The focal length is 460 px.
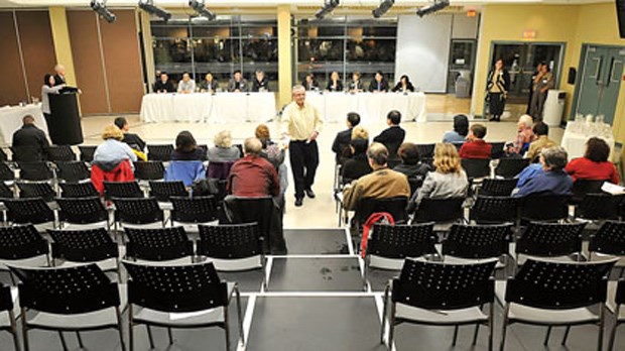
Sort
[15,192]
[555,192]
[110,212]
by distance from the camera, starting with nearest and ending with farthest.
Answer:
[555,192], [110,212], [15,192]

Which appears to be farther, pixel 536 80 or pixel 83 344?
pixel 536 80

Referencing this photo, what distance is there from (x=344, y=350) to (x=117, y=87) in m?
12.5

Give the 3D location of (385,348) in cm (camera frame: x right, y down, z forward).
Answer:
(50, 118, 318)

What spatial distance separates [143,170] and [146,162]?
14 cm

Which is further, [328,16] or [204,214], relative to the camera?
[328,16]

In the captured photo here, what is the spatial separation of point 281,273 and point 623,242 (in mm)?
2888

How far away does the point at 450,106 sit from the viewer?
50.1ft

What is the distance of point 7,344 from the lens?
3.22 metres

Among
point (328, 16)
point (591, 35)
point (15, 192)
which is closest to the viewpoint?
point (15, 192)

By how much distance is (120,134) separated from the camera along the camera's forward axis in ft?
18.3

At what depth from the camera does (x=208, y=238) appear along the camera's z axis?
11.8 feet

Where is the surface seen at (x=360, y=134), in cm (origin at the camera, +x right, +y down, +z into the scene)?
(55, -47, 537)

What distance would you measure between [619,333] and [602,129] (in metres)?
5.49

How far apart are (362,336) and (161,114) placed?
10077 mm

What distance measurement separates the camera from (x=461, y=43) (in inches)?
698

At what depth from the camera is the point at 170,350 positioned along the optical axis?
3.17m

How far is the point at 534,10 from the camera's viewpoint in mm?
12078

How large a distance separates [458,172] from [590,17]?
9690mm

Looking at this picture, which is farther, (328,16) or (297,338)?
(328,16)

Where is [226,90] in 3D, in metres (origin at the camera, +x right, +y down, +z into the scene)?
(-2.31, -2.28, 12.45)

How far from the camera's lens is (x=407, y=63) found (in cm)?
1780

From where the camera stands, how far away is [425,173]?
484cm
